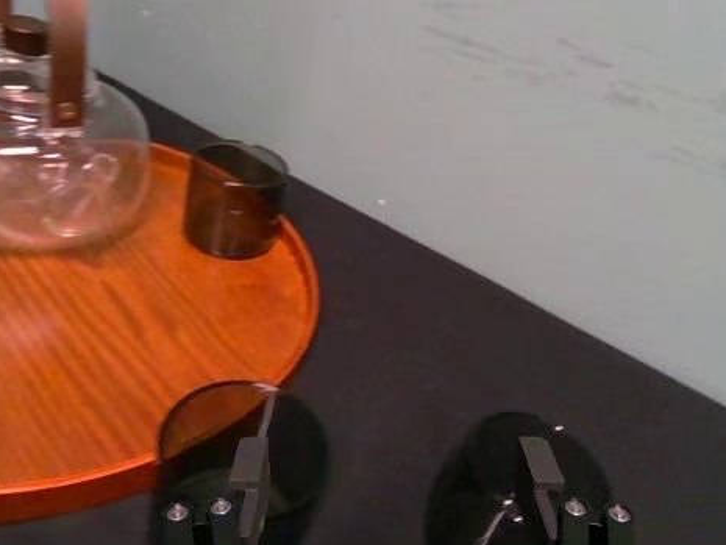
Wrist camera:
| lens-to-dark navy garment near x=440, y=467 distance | not in view |
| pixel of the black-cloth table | x=383, y=341 |
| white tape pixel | not found |
